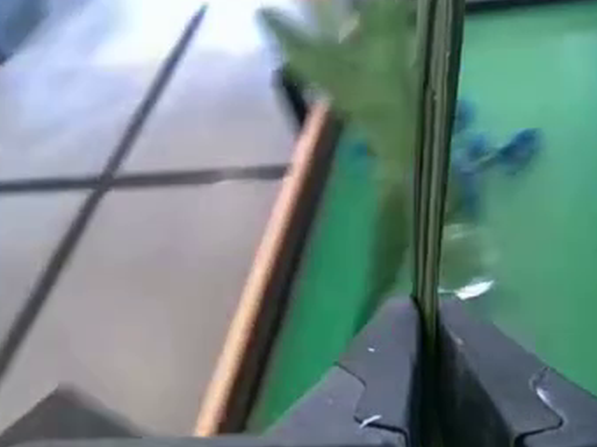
Estimate depth: the point at (487, 372).
Answer:
7.0 centimeters
Of the point at (401, 60) and the point at (515, 228), which one is farther from the camera?
Answer:
the point at (515, 228)
What distance is the point at (137, 216) from the camera at?
Answer:
199.7 centimeters
depth of the point at (209, 347)
Answer:
155.3 centimeters
Depth to the point at (295, 435), please.
Answer:
6.0 centimeters
Give me the depth of the point at (459, 404).
Answer:
7.7 centimeters
